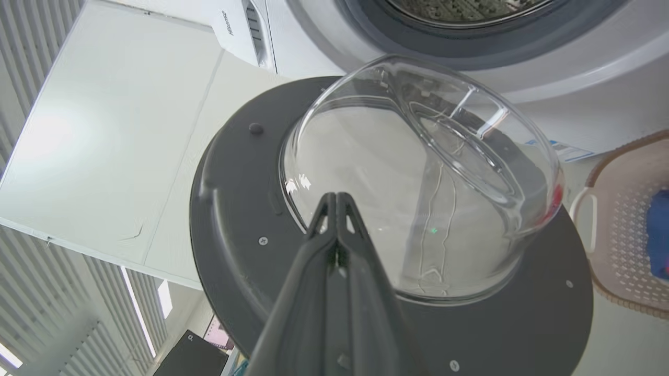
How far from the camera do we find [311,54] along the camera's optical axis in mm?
460

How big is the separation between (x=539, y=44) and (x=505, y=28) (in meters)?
0.06

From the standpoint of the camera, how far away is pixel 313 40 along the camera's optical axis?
1.419ft

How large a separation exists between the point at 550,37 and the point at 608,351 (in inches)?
21.41

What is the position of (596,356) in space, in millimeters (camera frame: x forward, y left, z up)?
(437, -488, -316)

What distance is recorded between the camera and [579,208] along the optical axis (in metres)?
0.42

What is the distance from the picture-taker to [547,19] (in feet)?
1.06

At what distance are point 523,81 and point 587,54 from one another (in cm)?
8.6

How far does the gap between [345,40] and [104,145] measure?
1055 mm

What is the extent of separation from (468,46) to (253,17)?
35.1 cm

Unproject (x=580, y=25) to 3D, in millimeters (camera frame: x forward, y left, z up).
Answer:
(296, -305, 196)

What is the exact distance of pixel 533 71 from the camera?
1.257 feet

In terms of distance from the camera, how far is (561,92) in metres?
0.39

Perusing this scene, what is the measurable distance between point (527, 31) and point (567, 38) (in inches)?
2.02

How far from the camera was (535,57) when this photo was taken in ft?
1.18

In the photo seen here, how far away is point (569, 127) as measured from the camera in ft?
1.51

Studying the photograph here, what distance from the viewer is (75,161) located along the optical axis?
96.0 centimetres

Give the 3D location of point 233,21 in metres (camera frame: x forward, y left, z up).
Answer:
(0.441, 0.170, 0.285)
